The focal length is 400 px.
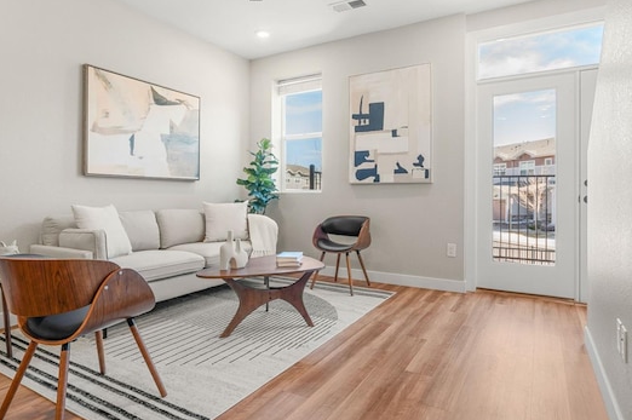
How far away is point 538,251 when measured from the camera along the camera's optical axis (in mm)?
4025

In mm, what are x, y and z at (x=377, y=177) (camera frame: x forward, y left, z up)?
(4625, -698, 380)

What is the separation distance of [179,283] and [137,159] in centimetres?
145

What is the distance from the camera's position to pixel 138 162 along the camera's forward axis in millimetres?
4011

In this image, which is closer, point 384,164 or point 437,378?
point 437,378

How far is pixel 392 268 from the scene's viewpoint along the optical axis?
4.60 meters

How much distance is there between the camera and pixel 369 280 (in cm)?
471

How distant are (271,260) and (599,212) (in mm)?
2188

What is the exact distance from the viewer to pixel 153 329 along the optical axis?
9.58 ft

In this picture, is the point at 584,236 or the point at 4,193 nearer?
the point at 4,193

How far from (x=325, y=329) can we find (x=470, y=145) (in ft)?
8.25

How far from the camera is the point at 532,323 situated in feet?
10.5

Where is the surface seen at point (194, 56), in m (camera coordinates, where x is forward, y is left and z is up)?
(4.68, 1.46, 1.84)

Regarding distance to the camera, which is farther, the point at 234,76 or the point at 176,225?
the point at 234,76

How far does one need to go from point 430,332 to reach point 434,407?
109 cm

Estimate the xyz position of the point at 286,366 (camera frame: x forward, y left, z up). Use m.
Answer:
(2.35, 0.17, -0.90)

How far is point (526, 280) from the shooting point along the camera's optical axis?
409 centimetres

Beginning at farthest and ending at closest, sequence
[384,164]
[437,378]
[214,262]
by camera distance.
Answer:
[384,164], [214,262], [437,378]

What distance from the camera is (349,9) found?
4035mm

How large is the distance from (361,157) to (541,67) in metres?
2.01

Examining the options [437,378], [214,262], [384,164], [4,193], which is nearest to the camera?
[437,378]

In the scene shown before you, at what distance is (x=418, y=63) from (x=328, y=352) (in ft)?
10.8

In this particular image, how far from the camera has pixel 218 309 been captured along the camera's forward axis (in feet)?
11.4
